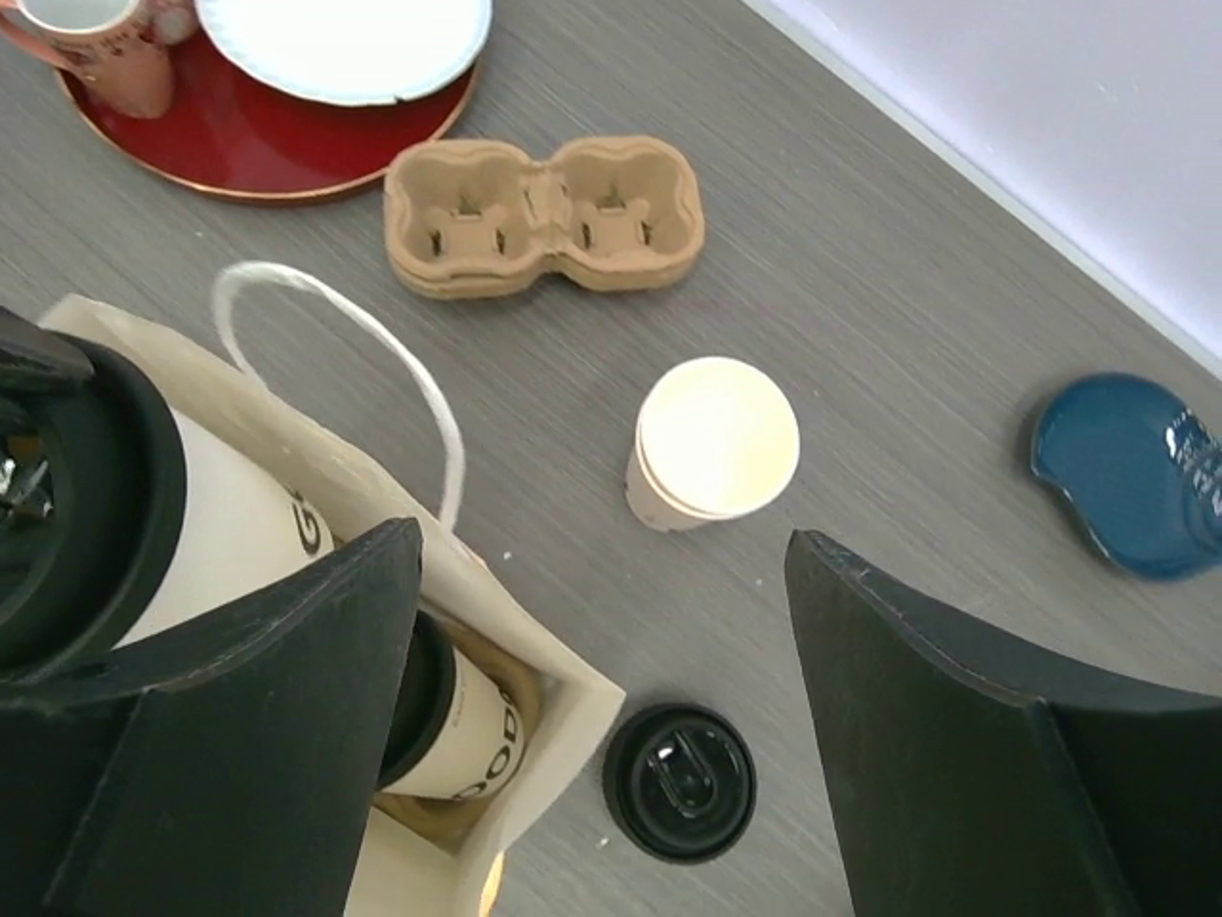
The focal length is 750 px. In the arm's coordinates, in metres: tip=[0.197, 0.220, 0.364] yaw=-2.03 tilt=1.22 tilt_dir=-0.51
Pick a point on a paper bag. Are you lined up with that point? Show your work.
Paper bag: at (405, 877)
Spot straight below the gripper: (528, 665)
Offset right in the image ~ -0.055 m
Offset up in the image ~ -0.102 m
Image right, in the arm's axes = (cos(yaw), sin(yaw)) = (cos(-2.03), sin(-2.03)) = (-0.443, -0.896)
Image up, in the arm's axes = (-sin(yaw), cos(yaw)) = (0.896, -0.443)
Move = offset right * image right + offset up * image up = -0.055 * (-0.443, -0.896) + (-0.102) * (0.896, -0.443) = (-0.067, 0.094) m
Target = tip + move = (0.197, 0.220) + (-0.067, 0.094) = (0.130, 0.314) m
Length of the move = sqrt((-0.067)**2 + 0.094**2) = 0.115 m
Lined up (within 0.02 m)? 0.115 >= 0.02, so no
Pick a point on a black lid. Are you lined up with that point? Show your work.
Black lid: at (676, 768)
Spot straight below the gripper: (528, 665)
Offset right in the image ~ 0.087 m
Offset up in the image ~ -0.059 m
Image right, in the arm's axes = (cos(yaw), sin(yaw)) = (cos(-2.03), sin(-2.03)) = (-0.443, -0.896)
Image up, in the arm's axes = (-sin(yaw), cos(yaw)) = (0.896, -0.443)
Move = offset right * image right + offset up * image up = 0.087 * (-0.443, -0.896) + (-0.059) * (0.896, -0.443) = (-0.091, -0.052) m
Target = tip + move = (0.197, 0.220) + (-0.091, -0.052) = (0.106, 0.168) m
Length of the move = sqrt((-0.091)**2 + (-0.052)**2) = 0.105 m
Lined up (within 0.02 m)? 0.105 >= 0.02, so no
